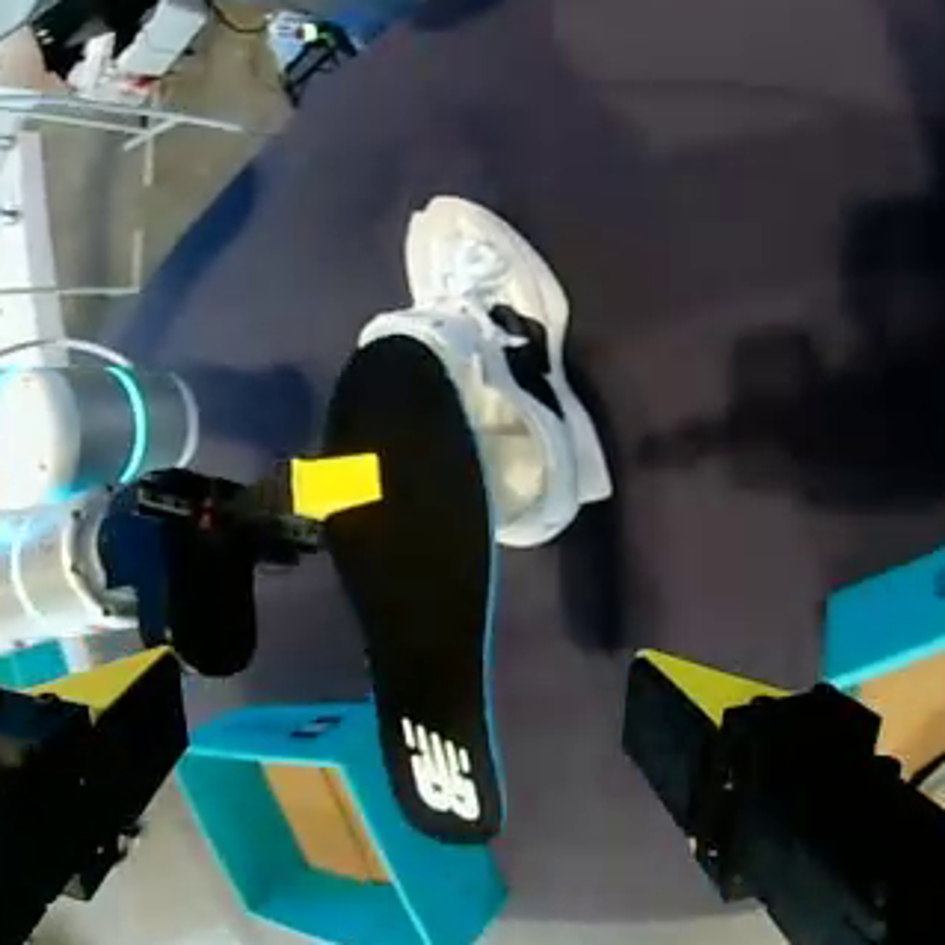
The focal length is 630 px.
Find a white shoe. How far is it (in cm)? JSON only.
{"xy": [487, 309], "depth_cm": 45.5}
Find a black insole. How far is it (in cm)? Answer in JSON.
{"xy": [416, 552], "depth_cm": 27.0}
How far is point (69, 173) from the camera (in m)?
2.628
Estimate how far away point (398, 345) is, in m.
0.302
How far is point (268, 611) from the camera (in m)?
0.758
